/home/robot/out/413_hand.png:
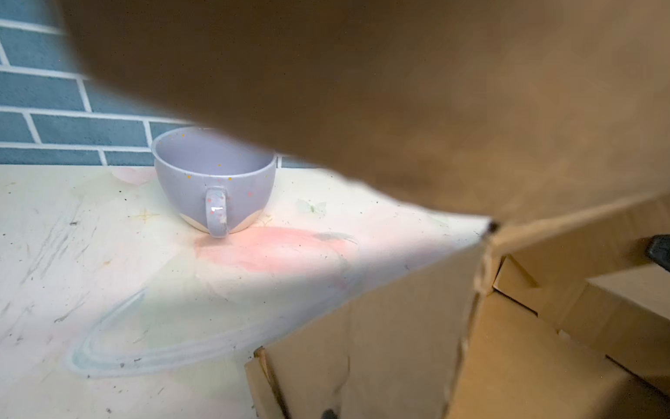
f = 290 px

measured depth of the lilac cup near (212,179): 26.5 cm.
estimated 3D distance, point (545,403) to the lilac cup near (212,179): 32.6 cm.
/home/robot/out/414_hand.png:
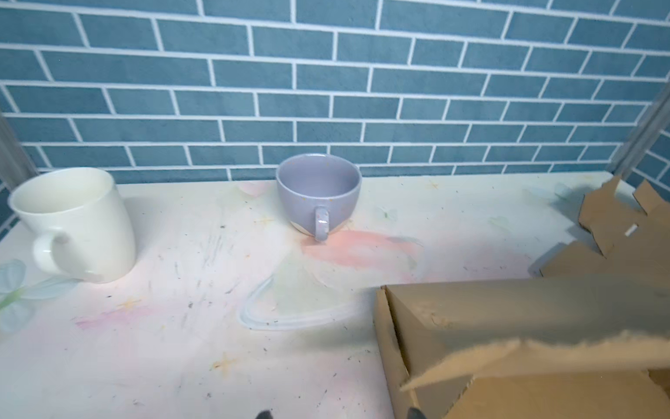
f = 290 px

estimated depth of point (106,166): 52.4 cm.
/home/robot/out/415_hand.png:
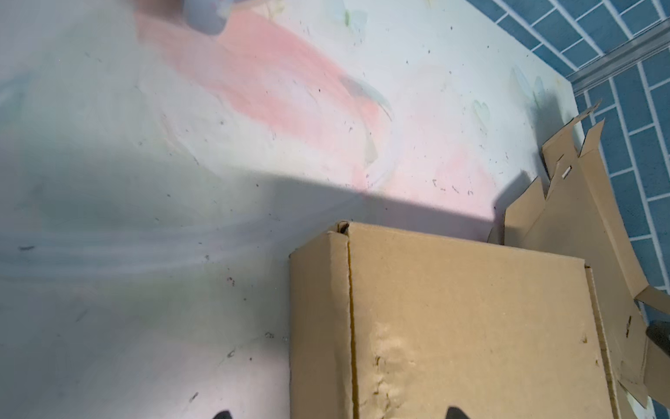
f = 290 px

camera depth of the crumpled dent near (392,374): 12.2 cm.
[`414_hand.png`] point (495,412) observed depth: 24.8 cm.
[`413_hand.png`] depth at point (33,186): 33.7 cm.
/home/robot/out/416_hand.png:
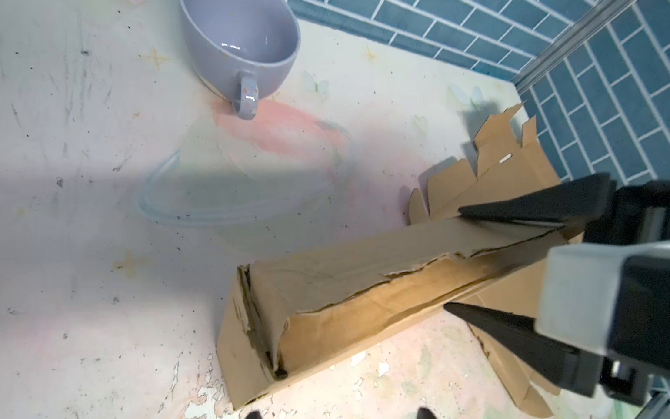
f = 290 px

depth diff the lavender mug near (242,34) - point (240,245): 8.5 cm.
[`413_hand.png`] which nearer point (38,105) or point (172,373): Point (172,373).
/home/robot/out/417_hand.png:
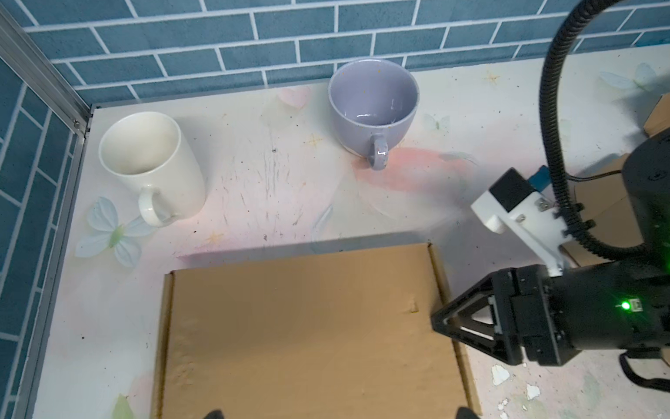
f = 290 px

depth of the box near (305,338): 27.1 cm.
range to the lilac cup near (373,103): 46.5 cm.
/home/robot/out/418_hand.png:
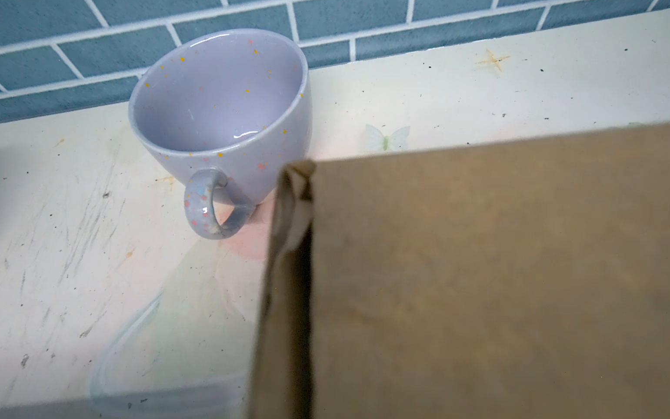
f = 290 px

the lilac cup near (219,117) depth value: 26.6 cm.
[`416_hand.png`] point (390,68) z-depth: 55.0 cm.
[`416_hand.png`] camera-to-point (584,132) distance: 71.0 cm.
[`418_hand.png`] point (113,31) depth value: 33.3 cm.
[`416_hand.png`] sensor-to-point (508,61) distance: 76.1 cm.
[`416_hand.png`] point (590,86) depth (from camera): 70.9 cm.
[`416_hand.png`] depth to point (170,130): 31.7 cm.
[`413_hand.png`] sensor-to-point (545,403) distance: 21.2 cm.
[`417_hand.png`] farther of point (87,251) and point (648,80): Point (648,80).
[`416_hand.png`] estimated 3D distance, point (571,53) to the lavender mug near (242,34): 77.4 cm.
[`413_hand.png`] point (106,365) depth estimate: 19.1 cm.
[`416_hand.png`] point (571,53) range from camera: 74.2 cm.
